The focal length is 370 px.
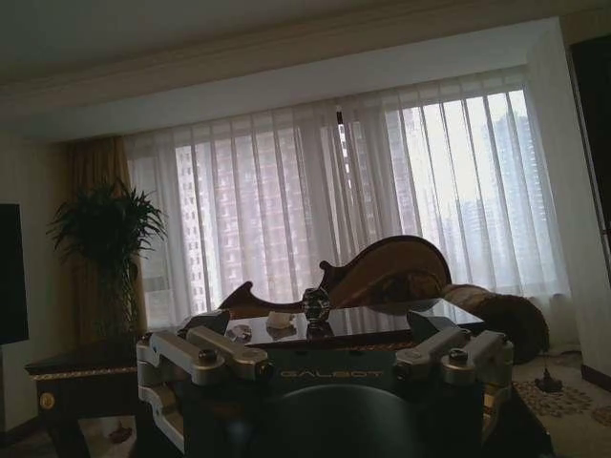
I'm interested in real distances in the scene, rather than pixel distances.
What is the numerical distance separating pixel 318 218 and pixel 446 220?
3.413 ft

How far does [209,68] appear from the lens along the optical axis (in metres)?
2.40

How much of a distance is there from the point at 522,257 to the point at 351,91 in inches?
73.91

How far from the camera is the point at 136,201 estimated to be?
2729 mm

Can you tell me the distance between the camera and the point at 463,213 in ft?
9.85

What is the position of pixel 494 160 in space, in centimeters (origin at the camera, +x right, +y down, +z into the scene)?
(156.0, -57.2, 298.7)

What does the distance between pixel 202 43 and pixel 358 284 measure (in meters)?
1.86

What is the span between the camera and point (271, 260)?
10.431 ft

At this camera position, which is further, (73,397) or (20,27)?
(20,27)

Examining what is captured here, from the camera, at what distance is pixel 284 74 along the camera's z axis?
8.042 feet

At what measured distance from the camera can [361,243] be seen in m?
3.09

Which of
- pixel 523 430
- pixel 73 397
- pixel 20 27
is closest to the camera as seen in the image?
pixel 73 397

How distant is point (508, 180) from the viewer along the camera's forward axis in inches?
116.90

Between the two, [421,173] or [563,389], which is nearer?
[563,389]

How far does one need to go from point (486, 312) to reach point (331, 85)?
1.94m

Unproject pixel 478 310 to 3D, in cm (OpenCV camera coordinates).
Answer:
(74.8, 33.2, 155.6)

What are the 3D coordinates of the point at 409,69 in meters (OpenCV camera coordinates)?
(0.770, -1.153, 2.629)

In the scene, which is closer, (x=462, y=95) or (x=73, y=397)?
(x=73, y=397)

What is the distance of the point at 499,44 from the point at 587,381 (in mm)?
2216

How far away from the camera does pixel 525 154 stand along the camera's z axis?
2960mm

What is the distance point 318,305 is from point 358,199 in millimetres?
2142

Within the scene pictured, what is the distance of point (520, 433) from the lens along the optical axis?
1499mm

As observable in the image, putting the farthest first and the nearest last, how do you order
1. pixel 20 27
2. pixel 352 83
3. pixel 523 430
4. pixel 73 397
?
pixel 352 83 > pixel 20 27 > pixel 523 430 > pixel 73 397
